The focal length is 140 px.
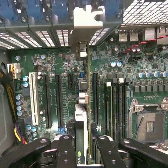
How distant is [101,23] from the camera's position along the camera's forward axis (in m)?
0.106

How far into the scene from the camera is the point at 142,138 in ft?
0.818

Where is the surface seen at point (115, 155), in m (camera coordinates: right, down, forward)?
(0.019, 0.042, 0.083)

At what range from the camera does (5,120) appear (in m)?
0.199

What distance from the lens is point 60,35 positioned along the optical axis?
5.84 inches

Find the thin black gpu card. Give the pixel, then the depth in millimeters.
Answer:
(80, 116), 136 millimeters

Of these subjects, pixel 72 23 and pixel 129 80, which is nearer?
pixel 72 23

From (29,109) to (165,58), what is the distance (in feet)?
0.810

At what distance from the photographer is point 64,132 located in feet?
0.755

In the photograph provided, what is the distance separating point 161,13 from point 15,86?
0.226m

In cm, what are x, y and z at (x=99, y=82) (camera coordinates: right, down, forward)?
(2.5, -0.3, 23.6)

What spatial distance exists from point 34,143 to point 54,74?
146 mm

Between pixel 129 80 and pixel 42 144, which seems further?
pixel 129 80

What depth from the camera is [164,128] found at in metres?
0.253

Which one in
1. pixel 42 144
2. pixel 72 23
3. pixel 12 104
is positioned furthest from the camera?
pixel 12 104

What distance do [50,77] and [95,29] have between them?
0.454 ft

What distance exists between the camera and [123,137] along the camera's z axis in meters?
0.246

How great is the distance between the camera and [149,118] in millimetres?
247
